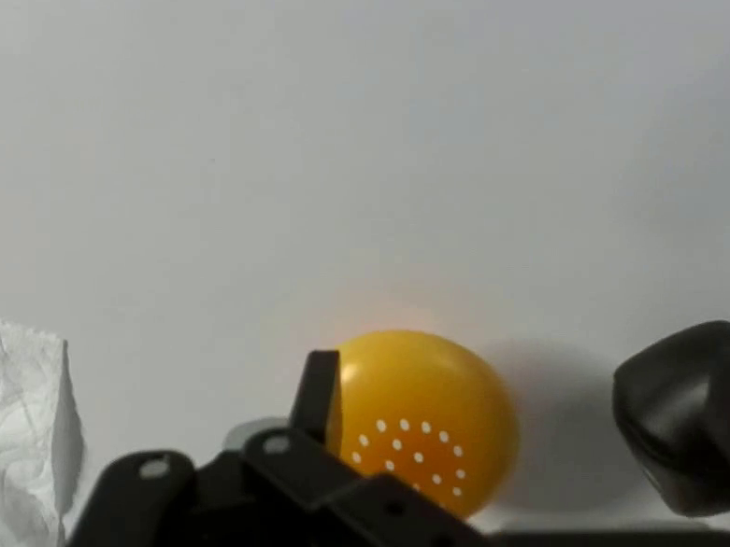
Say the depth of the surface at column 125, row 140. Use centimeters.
23.0

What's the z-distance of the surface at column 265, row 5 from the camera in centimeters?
20.7

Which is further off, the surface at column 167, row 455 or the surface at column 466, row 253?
surface at column 466, row 253

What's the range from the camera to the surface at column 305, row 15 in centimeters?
20.6

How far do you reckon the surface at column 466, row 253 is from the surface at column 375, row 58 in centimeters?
6.8

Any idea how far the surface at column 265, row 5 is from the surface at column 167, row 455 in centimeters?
14.4

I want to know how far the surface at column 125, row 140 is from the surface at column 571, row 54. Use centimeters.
14.3

